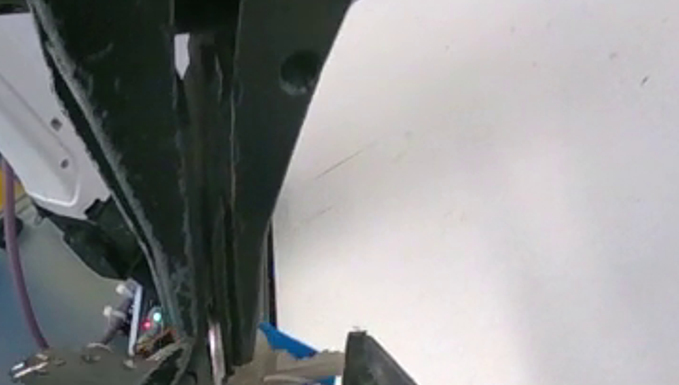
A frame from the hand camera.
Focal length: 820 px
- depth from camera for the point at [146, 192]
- 148 mm
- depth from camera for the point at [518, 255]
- 468 mm
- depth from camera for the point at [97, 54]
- 125 mm
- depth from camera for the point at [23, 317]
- 767 mm
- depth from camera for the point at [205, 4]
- 136 mm
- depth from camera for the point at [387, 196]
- 567 mm
